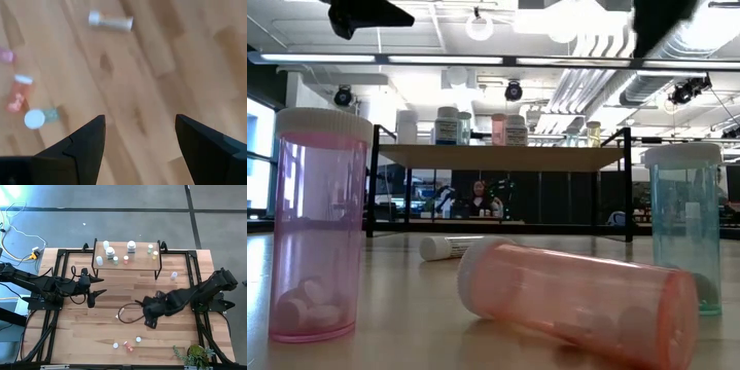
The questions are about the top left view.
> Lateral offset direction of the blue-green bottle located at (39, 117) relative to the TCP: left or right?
It's left for the blue-green bottle located at (39, 117).
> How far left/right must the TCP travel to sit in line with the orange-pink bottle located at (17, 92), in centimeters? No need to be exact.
From here, 20cm left.
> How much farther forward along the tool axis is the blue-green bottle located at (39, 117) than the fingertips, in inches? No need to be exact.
Looks like 4in.
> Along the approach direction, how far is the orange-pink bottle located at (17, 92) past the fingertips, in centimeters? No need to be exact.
I'd say 17cm.
